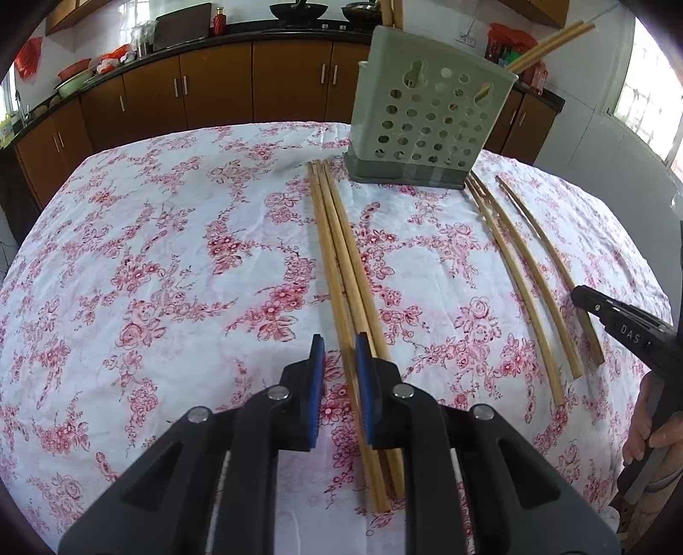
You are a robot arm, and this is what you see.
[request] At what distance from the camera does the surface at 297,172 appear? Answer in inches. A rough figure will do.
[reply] 9 inches
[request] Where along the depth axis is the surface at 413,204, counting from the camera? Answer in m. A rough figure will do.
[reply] 0.21 meters
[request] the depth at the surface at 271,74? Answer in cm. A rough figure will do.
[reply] 94 centimeters
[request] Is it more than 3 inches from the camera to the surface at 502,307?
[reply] Yes
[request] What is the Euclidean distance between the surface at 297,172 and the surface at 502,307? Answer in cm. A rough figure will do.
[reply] 21 centimeters
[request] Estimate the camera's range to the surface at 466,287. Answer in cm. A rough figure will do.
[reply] 17 centimeters
